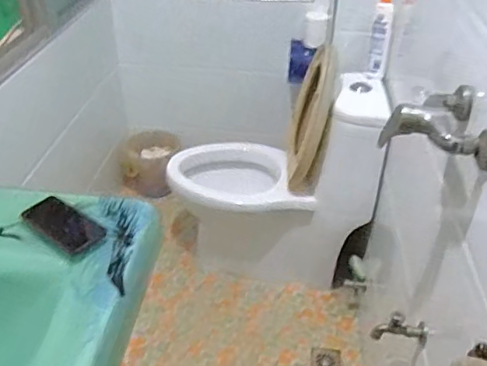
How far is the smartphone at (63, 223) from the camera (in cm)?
92.8
